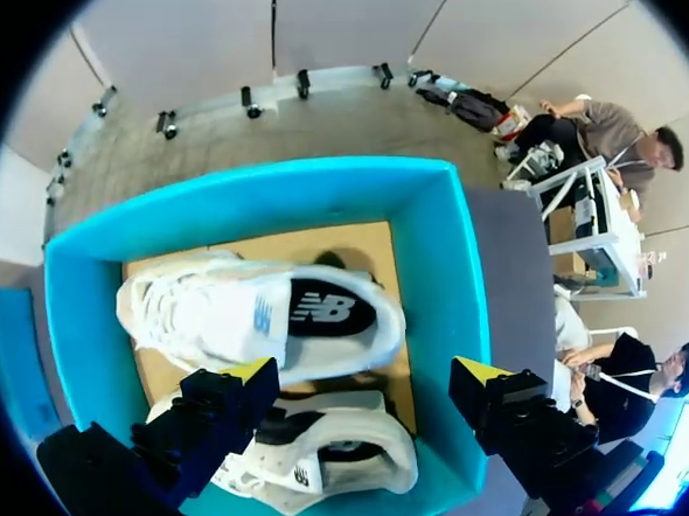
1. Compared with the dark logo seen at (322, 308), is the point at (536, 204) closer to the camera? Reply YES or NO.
NO
